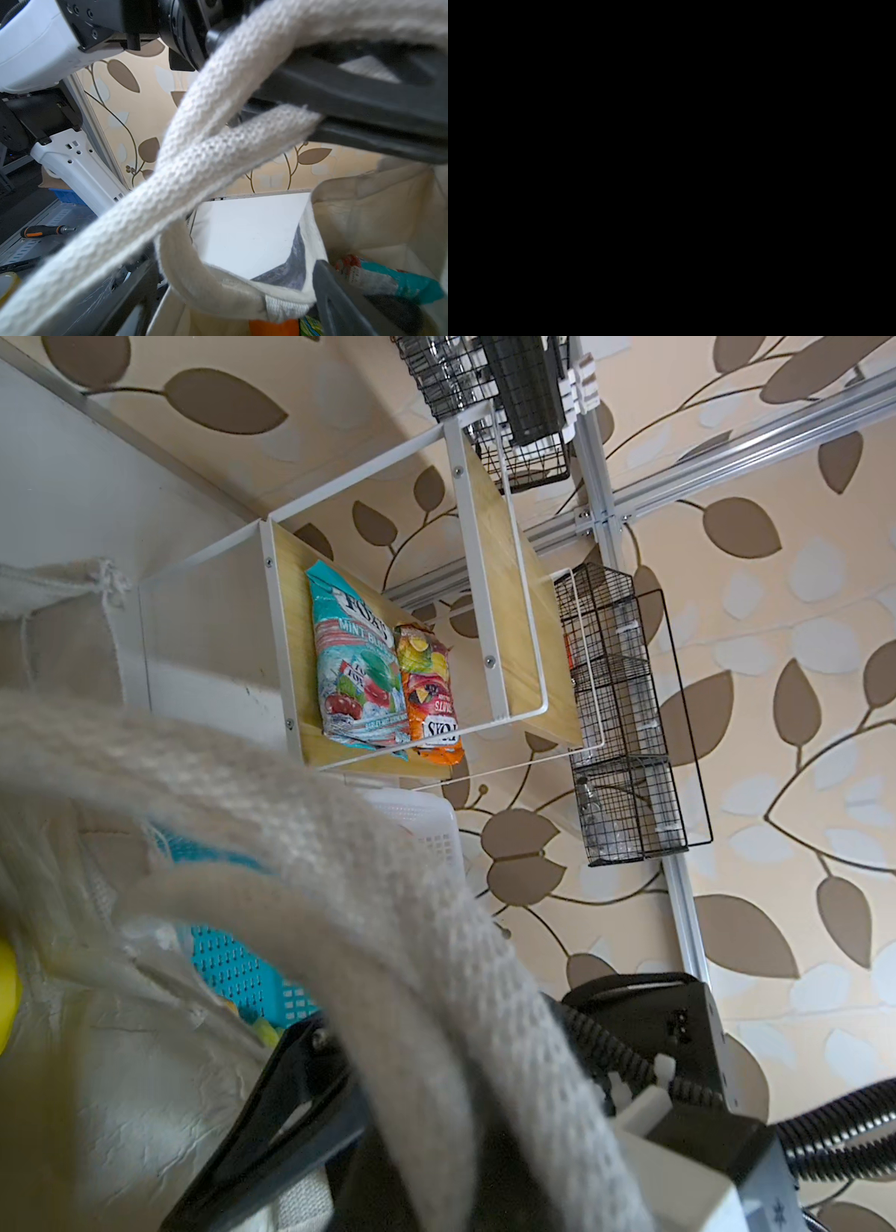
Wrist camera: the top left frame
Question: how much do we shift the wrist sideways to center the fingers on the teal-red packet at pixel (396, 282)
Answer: right by 20.2 centimetres

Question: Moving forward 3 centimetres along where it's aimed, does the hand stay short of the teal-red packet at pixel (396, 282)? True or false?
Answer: true

